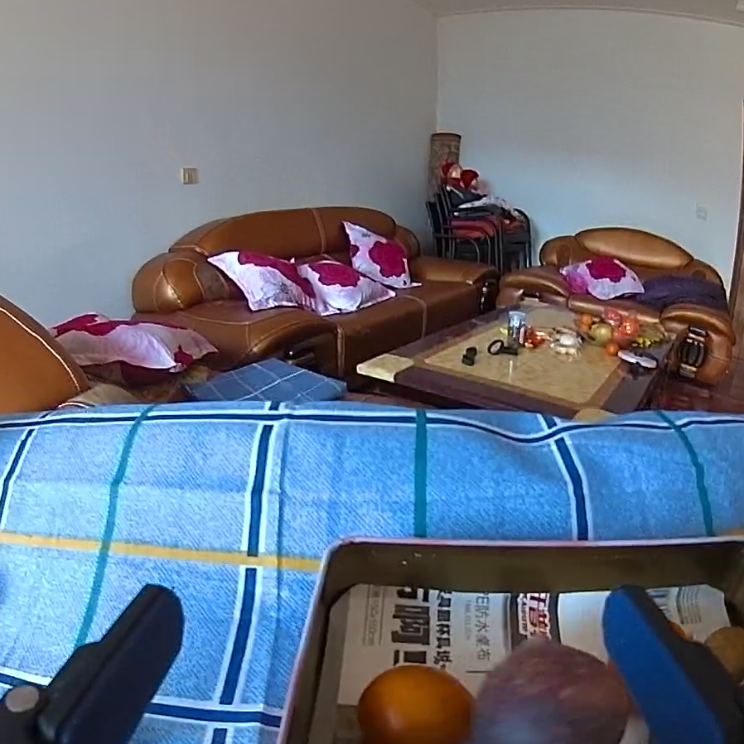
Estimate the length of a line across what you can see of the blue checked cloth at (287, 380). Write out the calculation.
Actual size ~ 36.8 cm
Opposite edges: (209, 379), (341, 381)
Apparent size = sqrt((341 - 209)**2 + (381 - 379)**2) = 132 px
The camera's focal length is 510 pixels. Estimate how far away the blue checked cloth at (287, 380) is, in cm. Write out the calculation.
Distance = focal length * actual size / apparent size = 510 * 36.8 / 132 = 142.2 cm
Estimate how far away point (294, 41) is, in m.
2.411
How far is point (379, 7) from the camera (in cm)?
284.0
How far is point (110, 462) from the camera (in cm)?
24.4
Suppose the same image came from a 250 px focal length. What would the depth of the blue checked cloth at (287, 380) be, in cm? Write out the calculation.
Distance = focal length * actual size / apparent size = 250 * 36.8 / 132 = 69.7 cm
